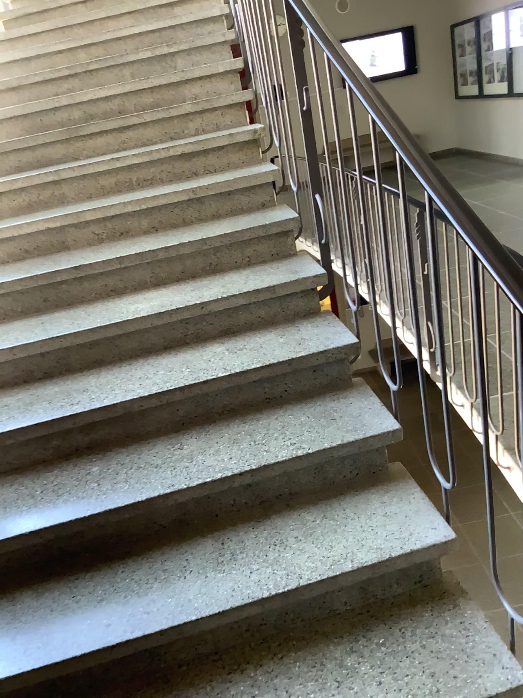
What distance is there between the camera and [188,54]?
10.8ft

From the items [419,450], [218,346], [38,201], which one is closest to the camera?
[419,450]

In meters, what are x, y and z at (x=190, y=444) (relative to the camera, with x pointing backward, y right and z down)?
(-1.78, -0.21, 0.32)

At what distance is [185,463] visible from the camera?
1.68 meters

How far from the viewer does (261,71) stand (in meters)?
2.45

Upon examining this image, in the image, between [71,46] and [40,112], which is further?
[71,46]

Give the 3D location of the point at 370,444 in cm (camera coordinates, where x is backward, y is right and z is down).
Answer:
(-169, 32, 30)

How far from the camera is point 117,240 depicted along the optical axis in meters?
2.51

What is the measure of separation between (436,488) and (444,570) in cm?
21

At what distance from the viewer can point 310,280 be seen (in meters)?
2.14

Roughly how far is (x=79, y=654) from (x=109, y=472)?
498 millimetres

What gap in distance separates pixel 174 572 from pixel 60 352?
0.91m

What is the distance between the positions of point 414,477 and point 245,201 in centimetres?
143

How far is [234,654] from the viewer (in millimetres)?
1440

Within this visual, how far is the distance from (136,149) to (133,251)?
2.48ft

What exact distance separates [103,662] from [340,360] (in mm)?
1093

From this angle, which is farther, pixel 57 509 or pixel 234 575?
pixel 57 509

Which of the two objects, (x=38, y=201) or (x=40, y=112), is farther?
(x=40, y=112)

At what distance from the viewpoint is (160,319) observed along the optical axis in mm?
2059

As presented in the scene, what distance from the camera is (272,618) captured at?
147 cm

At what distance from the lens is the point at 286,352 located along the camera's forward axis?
6.21ft

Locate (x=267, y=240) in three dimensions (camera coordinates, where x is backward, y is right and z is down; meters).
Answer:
(-2.34, 0.03, -0.41)

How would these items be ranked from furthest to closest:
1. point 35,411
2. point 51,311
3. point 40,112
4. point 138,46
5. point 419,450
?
point 138,46 > point 40,112 > point 51,311 > point 35,411 > point 419,450
